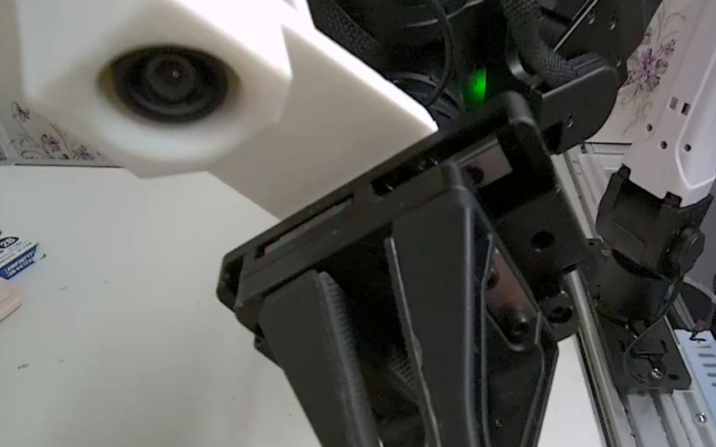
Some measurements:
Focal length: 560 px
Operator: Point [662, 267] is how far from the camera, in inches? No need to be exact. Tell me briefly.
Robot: Seen from the camera, point [662, 267] lies at a depth of 17 inches.
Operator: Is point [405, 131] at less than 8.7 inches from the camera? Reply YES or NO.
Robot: YES
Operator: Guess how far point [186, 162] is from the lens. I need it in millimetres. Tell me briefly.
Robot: The distance between the lens and point [186, 162] is 116 millimetres.
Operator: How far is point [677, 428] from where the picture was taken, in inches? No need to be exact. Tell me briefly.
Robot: Looking through the camera, point [677, 428] is about 17 inches away.
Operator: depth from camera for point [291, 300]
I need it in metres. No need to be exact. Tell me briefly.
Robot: The range from the camera to point [291, 300] is 0.15 metres.
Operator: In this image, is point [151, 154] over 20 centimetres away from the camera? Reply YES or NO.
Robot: NO
